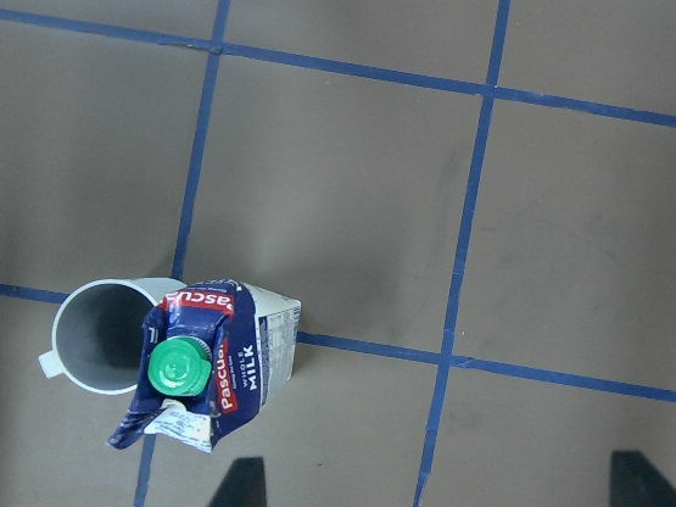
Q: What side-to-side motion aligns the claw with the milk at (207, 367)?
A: Close to 11 cm left.
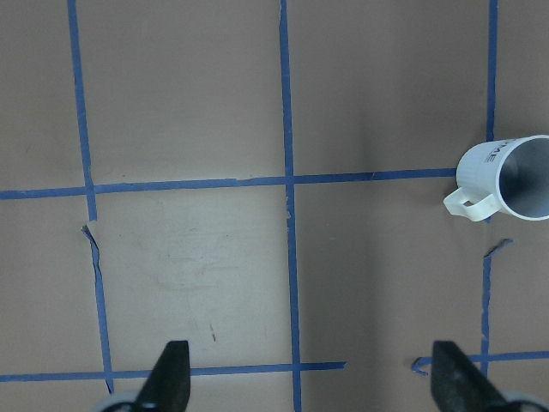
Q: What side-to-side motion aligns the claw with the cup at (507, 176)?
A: Close to 26 cm right.
